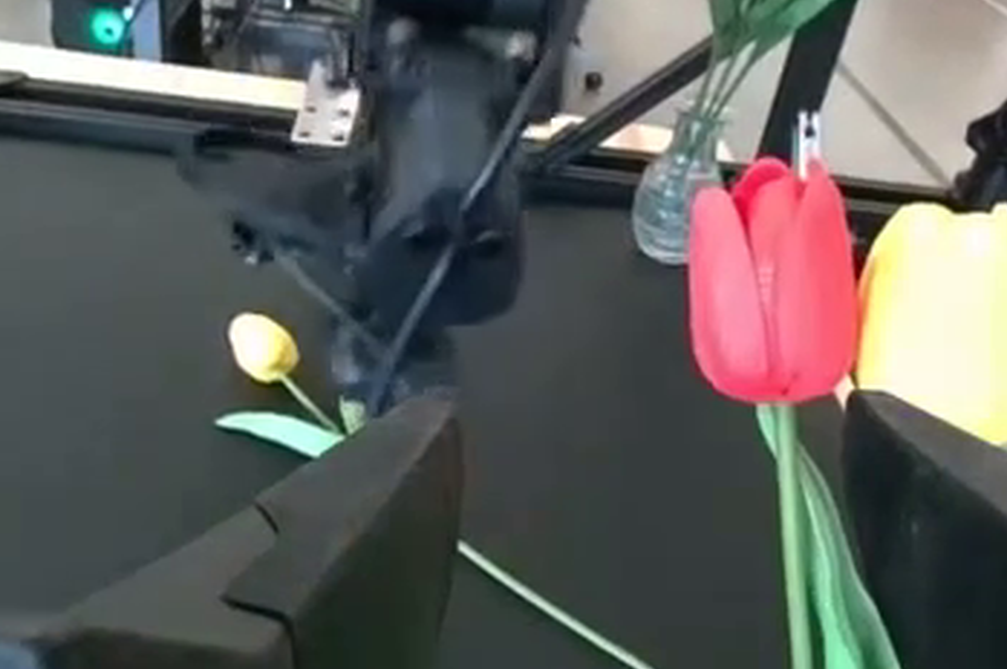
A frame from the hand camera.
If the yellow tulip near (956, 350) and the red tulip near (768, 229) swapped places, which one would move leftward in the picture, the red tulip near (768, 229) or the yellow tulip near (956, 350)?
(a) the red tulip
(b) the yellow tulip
b
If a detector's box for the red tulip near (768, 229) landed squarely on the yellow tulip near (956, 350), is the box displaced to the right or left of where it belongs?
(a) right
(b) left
a
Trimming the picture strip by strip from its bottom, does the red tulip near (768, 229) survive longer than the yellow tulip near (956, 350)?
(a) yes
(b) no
a
